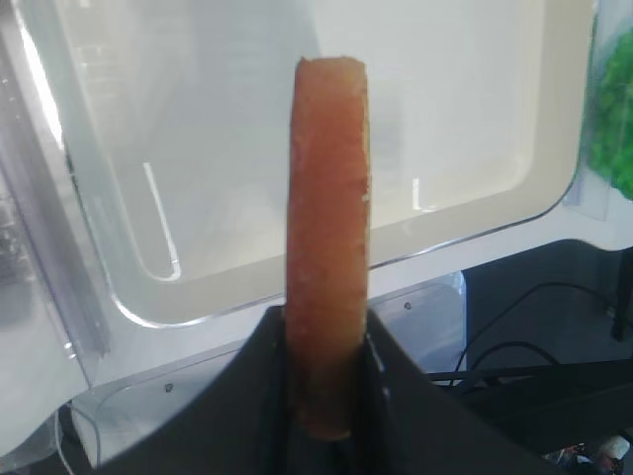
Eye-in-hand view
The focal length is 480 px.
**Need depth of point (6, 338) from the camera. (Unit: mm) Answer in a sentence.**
The estimated depth of point (6, 338) from the camera is 227 mm.

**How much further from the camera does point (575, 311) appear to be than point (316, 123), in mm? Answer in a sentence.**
The depth gap between point (316, 123) and the farther point (575, 311) is 1156 mm.

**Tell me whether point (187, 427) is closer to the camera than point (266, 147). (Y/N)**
Y

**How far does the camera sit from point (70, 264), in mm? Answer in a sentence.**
Relative to the camera, point (70, 264) sits at a depth of 224 mm.

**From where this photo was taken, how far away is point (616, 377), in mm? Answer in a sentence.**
Measured from the camera, point (616, 377) is 426 mm away.

